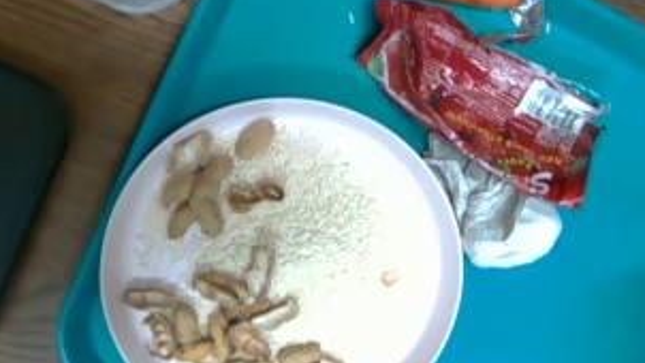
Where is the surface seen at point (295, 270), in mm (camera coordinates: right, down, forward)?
(-15, 47, 366)

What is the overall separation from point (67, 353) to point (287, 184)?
146 millimetres

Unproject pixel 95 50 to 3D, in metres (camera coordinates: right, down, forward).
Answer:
(-0.115, -0.067, 0.346)

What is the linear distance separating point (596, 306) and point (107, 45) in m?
0.303

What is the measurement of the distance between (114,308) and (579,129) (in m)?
0.255

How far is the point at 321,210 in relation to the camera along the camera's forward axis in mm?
364

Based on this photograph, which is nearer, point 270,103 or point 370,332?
point 270,103

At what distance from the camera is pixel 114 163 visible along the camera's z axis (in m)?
0.357

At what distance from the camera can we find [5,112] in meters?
0.343

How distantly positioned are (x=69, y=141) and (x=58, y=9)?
0.218 feet

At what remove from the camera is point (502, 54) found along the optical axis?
35.8cm

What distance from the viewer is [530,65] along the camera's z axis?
0.362m

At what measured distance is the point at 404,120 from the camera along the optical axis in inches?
14.46

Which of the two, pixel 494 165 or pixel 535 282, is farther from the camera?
pixel 535 282

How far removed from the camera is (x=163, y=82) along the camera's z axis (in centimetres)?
33.5

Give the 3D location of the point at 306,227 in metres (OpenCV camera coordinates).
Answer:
(-0.009, 0.024, 0.364)

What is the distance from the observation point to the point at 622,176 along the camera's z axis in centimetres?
38.9

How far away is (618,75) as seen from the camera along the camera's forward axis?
0.378m

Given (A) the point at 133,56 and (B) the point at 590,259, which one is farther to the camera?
(B) the point at 590,259

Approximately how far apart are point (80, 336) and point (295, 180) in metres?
0.142

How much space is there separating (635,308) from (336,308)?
17.3 cm
